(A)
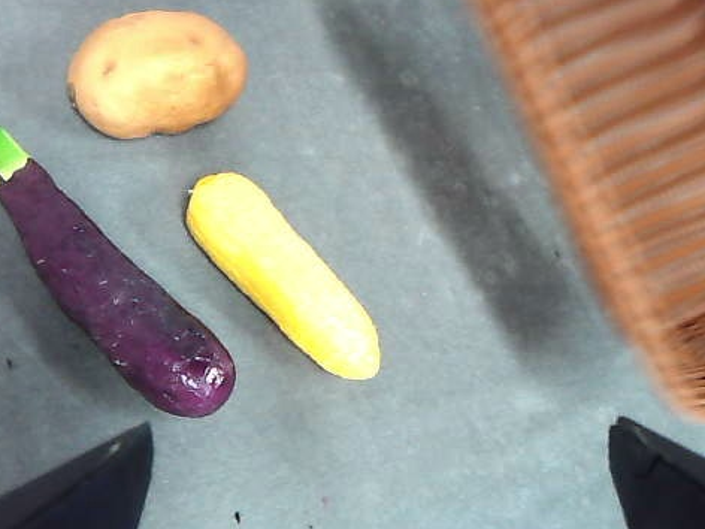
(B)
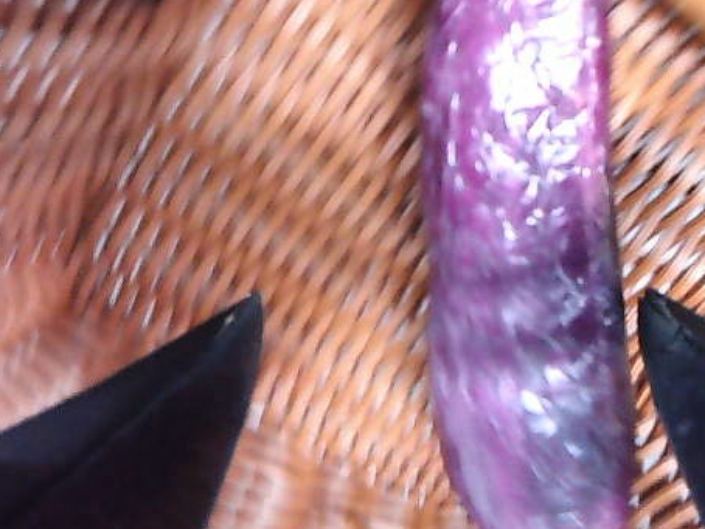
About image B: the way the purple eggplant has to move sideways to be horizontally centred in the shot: left.
